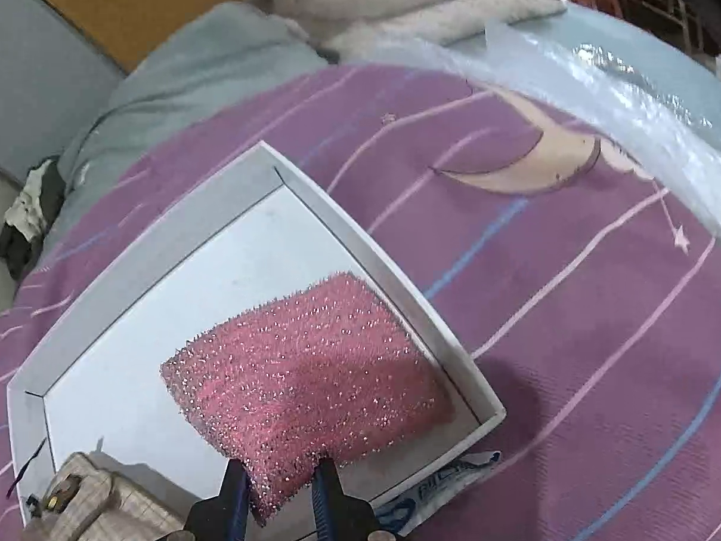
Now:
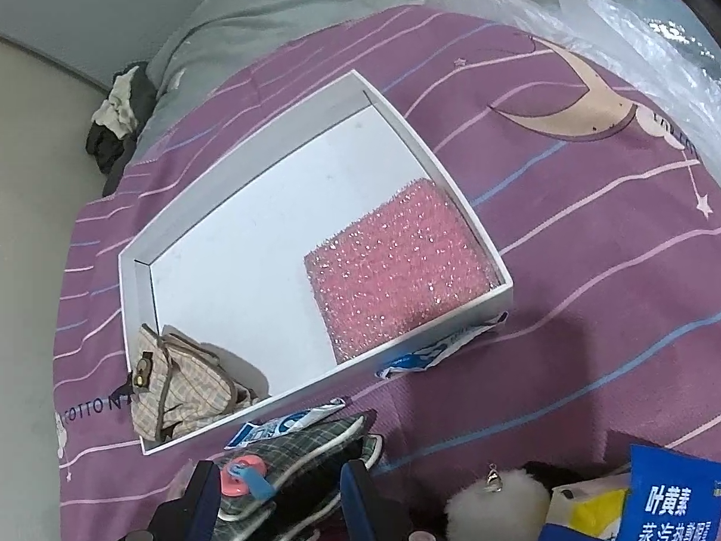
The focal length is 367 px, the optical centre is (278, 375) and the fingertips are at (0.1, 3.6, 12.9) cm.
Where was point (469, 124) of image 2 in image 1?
[409, 193]
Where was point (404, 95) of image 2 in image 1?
[325, 165]
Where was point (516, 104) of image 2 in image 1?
[463, 161]
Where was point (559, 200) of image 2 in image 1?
[533, 276]
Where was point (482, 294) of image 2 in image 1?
[449, 425]
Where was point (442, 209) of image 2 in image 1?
[372, 308]
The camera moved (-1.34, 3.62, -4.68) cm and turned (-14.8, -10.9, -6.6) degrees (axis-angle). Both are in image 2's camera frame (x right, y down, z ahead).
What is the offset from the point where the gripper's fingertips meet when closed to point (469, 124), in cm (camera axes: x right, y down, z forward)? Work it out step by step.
Match in image 1: (409, 193)
Lens distortion: too large to triangulate
Estimated depth ≈ 16.3 cm
Right of the camera ≈ 11.7 cm
Down from the camera ≈ -15.4 cm
From the fingertips = (right, down, depth) − fingertips = (11.7, -15.4, 16.3) − (0.1, 3.6, 12.9) = (11.6, -19.0, 3.4) cm
If I closed now, would that point be between the fingertips? no
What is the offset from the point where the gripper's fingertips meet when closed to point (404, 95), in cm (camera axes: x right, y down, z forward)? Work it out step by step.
Match in image 1: (325, 165)
Lens distortion: too large to triangulate
Estimated depth ≈ 19.4 cm
Right of the camera ≈ 9.0 cm
Down from the camera ≈ -20.0 cm
From the fingertips = (right, down, depth) − fingertips = (9.0, -20.0, 19.4) − (0.1, 3.6, 12.9) = (8.9, -23.6, 6.5) cm
If I closed now, would that point be between the fingertips? no
